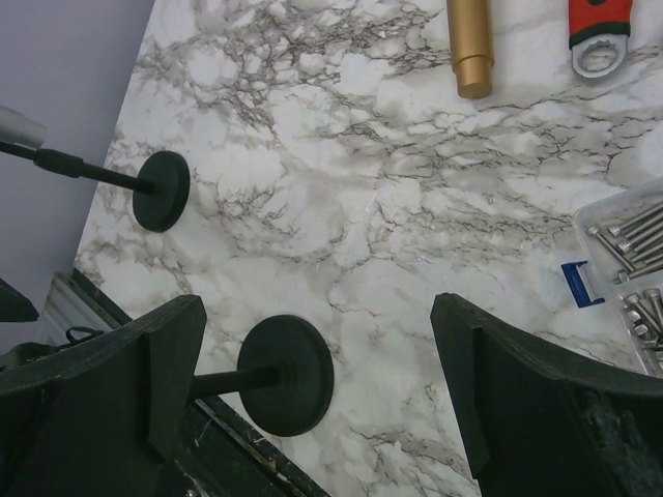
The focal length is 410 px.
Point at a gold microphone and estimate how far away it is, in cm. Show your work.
Position in the image: (470, 31)
Edge pixels: (450, 50), (493, 47)
Size in the image = sqrt((493 - 450)^2 + (50 - 47)^2) = 43 px
Real size ≈ 3.0 cm
Depth = focal length * real size / size in the image = 410 * 3.0 / 43 = 28.6 cm
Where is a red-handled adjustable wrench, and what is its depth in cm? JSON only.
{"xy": [599, 23], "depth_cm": 26.1}
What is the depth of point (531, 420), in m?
0.076
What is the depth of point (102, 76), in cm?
65.2
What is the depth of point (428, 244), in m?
0.324
